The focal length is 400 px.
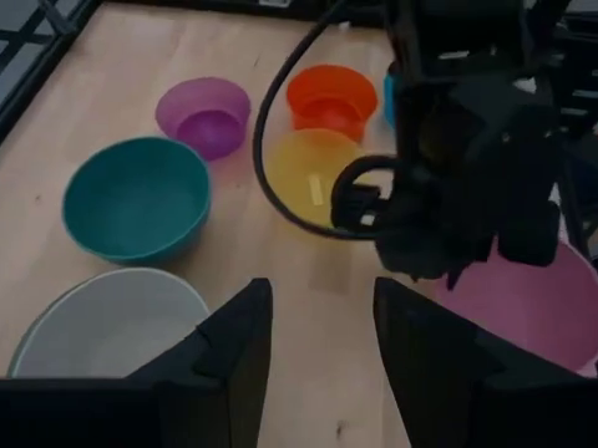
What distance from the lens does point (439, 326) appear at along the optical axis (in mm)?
76

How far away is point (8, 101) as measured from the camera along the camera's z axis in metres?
0.539

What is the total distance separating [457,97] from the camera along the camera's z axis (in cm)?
23.0

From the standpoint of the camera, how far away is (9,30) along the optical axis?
72.47 inches

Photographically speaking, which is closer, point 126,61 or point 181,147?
point 181,147

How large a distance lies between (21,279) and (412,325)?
473mm

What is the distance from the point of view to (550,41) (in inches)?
25.13

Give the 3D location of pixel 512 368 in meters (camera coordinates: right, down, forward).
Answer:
(0.032, 0.022, 0.061)

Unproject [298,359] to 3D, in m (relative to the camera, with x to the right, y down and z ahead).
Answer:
(-0.001, 0.132, 0.391)

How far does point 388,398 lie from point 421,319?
33.4 cm

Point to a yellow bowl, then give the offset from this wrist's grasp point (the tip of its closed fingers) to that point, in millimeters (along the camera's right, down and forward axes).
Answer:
(307, 176), offset (2, -79, 387)

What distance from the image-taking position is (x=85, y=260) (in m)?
0.439

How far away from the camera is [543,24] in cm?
61.9

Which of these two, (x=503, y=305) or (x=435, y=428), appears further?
(x=503, y=305)

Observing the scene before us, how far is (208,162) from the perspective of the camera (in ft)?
1.689

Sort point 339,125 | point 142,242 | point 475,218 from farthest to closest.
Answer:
point 339,125, point 142,242, point 475,218

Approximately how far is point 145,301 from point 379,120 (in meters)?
0.385

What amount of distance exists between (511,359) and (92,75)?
0.681 metres
